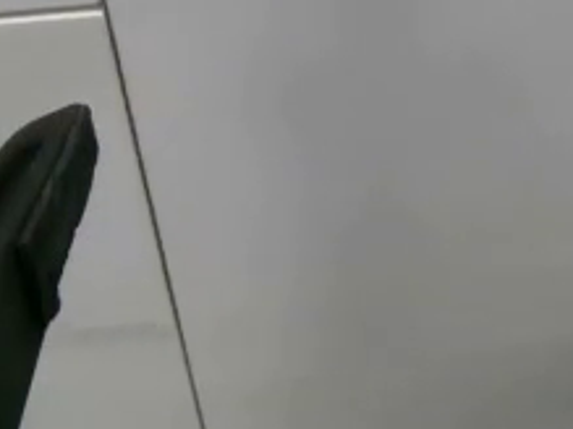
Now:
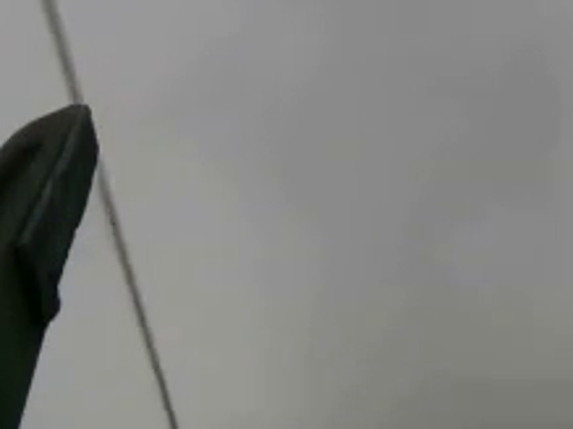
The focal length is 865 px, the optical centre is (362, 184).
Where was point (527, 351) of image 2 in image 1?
[464, 201]
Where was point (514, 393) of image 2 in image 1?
[455, 243]
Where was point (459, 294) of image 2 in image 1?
[403, 139]
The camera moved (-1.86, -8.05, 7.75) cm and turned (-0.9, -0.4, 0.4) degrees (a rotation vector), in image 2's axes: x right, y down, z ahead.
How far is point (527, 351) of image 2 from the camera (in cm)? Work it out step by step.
Match in image 1: (464, 201)
Lens distortion: small
With the camera's turn undone = (464, 201) rotated by (0.9, 0.4, -0.4) degrees = (470, 187)
Disparity in y = 187 - 351 = -164 px
Pixels from centre = 187 - 184 = 3 px
Depth = (focal length × move down - pixels from centre × move ahead) / disparity = (865 × (-8.05) - 3 × 7.75) / (-164) = (-6963.25 - 23.25) / (-164) = -6986.5 / (-164) = 42.6 cm
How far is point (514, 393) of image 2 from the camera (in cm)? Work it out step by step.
Match in image 1: (455, 243)
Lens distortion: small
With the camera's turn undone = (455, 243) rotated by (0.9, 0.4, -0.4) degrees = (461, 229)
Disparity in y = 229 - 393 = -164 px
Pixels from centre = 229 - 184 = 45 px
Depth = (focal length × move down - pixels from centre × move ahead) / disparity = (865 × (-8.05) - 45 × 7.75) / (-164) = (-6963.25 - 348.75) / (-164) = -7312 / (-164) = 44.6 cm
